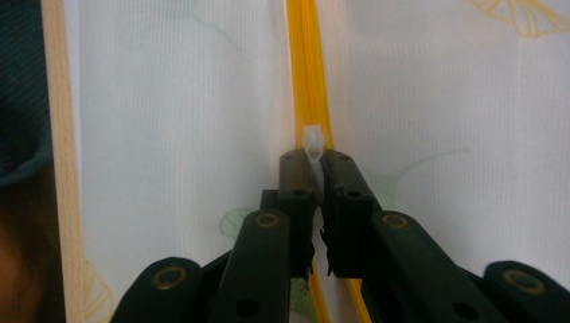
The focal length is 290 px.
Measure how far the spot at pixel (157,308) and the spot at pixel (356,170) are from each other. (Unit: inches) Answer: roughly 2.5 inches
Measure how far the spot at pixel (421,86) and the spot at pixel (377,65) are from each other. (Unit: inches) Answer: roughly 0.8 inches
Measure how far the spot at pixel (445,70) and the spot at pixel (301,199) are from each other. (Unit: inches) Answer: roughly 3.9 inches
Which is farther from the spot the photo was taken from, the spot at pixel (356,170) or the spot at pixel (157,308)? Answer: the spot at pixel (356,170)
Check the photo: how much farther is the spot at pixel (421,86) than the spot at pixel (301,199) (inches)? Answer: roughly 2.1 inches
